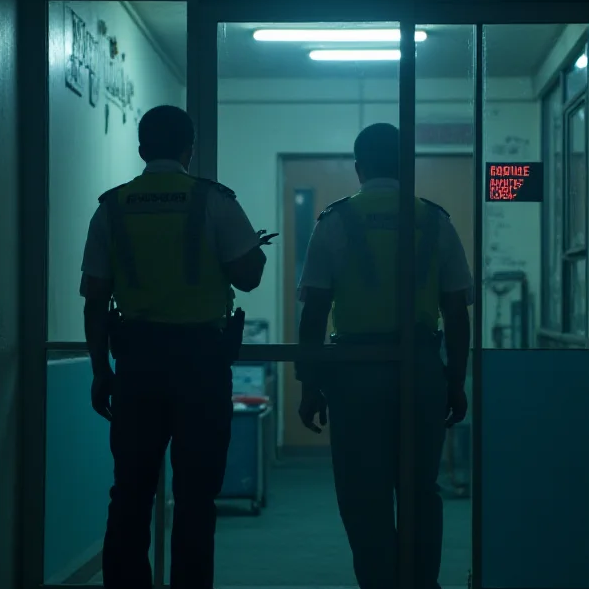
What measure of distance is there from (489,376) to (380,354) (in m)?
0.44

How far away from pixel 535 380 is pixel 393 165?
0.91 m

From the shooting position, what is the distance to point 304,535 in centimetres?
537

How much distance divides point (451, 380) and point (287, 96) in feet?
8.67

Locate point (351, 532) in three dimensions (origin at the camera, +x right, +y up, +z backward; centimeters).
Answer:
(19, -78, -366)

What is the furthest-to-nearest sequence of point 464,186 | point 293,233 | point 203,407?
point 293,233
point 464,186
point 203,407

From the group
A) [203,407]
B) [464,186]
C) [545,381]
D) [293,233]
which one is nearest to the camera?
[203,407]

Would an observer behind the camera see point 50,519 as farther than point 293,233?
No

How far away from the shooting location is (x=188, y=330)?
331 centimetres

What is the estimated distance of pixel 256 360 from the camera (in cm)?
380

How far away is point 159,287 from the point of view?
3310 millimetres

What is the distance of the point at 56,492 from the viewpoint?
12.9ft

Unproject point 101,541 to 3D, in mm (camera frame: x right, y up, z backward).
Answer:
(-748, -958, -4348)

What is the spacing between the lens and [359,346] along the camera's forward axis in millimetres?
3759

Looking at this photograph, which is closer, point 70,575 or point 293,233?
point 70,575

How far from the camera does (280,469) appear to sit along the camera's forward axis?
699 centimetres

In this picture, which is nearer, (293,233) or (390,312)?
(390,312)

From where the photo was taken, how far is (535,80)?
4.38 m

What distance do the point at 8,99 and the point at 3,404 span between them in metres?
1.01

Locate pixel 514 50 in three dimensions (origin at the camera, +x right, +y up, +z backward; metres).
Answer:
(0.83, 0.92, -4.18)

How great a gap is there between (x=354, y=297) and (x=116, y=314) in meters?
0.82

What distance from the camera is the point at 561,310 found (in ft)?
14.7

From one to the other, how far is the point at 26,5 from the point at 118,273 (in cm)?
114
